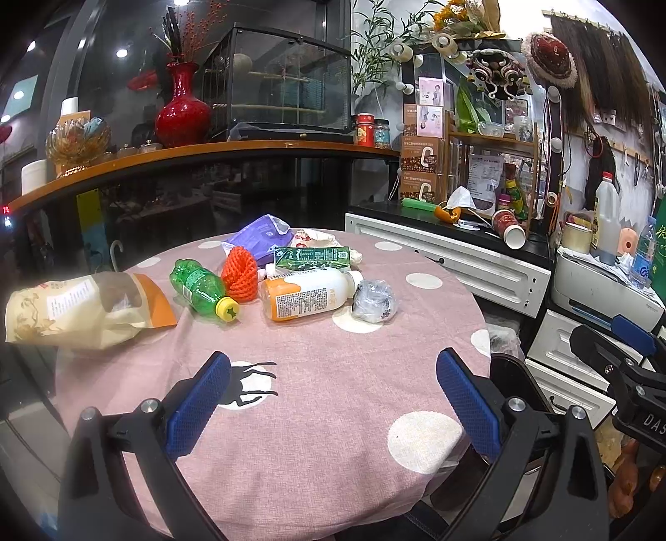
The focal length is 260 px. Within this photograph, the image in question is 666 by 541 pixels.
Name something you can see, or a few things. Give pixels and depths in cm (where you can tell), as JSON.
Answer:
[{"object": "crumpled clear wrapper", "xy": [372, 300]}, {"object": "red vase", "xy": [183, 110], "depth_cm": 66.2}, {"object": "green carton", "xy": [311, 257], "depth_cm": 39.0}, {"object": "orange net", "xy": [239, 271]}, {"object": "beige snack bag", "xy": [78, 307]}, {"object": "purple bag", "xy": [260, 238], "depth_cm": 53.1}]

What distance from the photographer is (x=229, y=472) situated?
5.77 inches

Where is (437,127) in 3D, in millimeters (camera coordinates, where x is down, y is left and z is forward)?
(-630, -429, 864)

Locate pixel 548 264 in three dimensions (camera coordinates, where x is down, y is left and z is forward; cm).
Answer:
(-4.0, -58.5, 51.5)

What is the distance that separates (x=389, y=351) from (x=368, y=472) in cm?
15.3

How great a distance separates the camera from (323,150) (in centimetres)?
86.8

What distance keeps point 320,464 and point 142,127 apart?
1.635m

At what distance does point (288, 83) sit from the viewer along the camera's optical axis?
899mm

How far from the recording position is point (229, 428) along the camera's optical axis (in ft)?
0.614

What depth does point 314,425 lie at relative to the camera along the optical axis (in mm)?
199

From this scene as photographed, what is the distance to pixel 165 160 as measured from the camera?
0.514m

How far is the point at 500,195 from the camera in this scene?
0.778 m

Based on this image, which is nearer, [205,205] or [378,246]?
[378,246]

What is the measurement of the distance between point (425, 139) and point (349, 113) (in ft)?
1.250

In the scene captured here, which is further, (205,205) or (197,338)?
(205,205)

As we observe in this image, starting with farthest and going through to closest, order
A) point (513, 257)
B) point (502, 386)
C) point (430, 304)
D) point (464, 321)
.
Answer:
point (513, 257)
point (502, 386)
point (430, 304)
point (464, 321)

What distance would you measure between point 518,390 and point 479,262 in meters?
0.386

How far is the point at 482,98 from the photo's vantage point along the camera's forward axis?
732 mm
